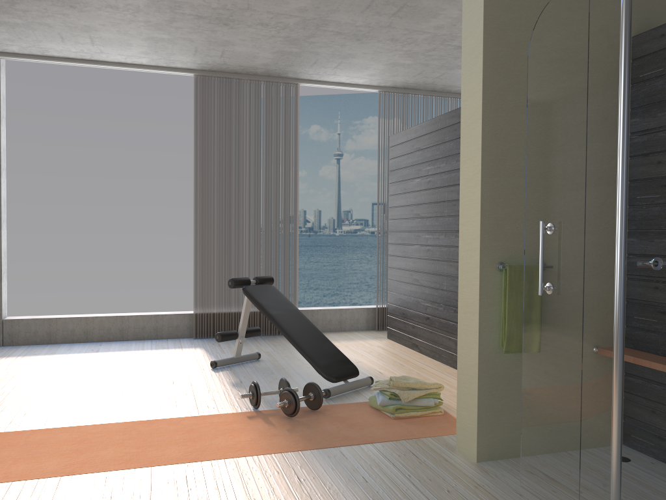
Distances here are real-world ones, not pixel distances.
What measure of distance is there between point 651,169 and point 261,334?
4.74 meters

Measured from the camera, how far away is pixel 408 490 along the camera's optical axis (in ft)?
8.19

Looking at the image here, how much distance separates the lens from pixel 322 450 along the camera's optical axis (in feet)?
9.66

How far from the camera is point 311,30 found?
4723 mm

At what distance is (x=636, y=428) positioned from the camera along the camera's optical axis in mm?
2017

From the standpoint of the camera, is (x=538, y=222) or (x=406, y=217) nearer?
(x=538, y=222)

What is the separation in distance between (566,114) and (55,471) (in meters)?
2.70

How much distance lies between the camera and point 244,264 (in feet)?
20.1

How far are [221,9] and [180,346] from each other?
3.10 metres

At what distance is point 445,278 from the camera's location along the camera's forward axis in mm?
4913

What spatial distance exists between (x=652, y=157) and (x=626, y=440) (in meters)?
0.98

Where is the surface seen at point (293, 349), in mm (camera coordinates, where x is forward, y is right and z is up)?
(5496, -375, -951)

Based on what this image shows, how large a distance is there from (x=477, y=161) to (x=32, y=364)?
4.03 meters

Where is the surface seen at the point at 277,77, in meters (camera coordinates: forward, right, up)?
(6.13, -0.59, 1.83)

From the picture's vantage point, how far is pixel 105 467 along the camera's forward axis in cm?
271

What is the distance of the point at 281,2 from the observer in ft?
13.6

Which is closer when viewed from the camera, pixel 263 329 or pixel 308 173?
pixel 263 329

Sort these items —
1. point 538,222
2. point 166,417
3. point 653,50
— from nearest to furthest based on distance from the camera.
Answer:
1. point 653,50
2. point 538,222
3. point 166,417

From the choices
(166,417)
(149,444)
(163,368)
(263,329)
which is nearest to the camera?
(149,444)

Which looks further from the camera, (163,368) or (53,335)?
(53,335)

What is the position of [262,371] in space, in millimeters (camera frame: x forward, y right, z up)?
(4627, -566, -973)

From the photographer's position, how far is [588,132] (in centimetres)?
212

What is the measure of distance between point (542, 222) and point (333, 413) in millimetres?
1867
